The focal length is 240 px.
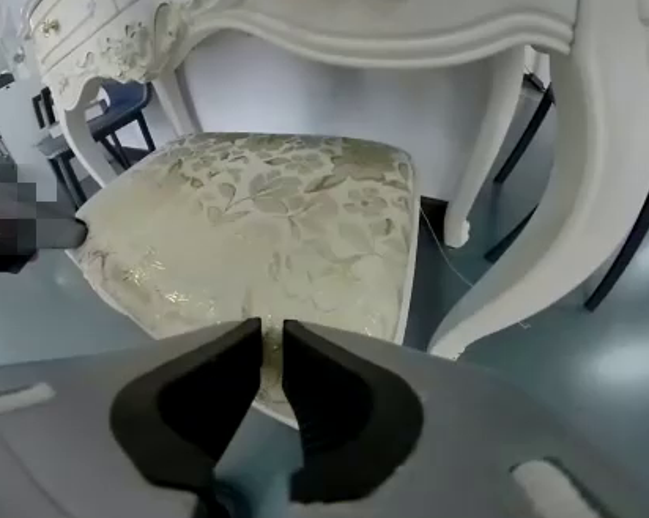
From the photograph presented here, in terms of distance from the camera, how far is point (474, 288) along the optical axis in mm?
305

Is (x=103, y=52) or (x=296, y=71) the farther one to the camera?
(x=296, y=71)

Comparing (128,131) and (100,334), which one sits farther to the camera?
(128,131)

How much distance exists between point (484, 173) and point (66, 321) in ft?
4.024

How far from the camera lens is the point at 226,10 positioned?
9.8cm

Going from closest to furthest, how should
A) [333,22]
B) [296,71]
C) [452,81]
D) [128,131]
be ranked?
[333,22] < [452,81] < [296,71] < [128,131]

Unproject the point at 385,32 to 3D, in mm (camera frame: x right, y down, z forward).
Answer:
(36, -108, 87)

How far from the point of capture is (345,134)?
58.9cm

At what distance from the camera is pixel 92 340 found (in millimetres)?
500

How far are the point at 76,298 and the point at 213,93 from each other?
2.817 ft

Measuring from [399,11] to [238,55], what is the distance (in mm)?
644

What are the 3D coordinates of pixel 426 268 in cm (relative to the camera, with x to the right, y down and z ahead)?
(27.3, 3.0, 64.9)

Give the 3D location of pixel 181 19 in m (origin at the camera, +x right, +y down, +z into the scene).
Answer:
(-0.108, -0.192, 0.110)

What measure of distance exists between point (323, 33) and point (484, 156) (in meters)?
0.463

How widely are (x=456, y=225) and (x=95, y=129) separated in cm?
107.8

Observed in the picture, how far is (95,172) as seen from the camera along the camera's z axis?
17.42 inches

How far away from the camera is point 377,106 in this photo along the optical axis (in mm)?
500

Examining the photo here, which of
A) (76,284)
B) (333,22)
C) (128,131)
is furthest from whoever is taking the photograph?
(128,131)

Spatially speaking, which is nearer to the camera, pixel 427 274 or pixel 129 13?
pixel 129 13

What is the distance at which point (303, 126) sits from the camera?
608 millimetres

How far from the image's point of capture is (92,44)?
0.460ft

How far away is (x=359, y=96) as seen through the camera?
1.617 feet

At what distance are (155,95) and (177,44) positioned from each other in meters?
0.745
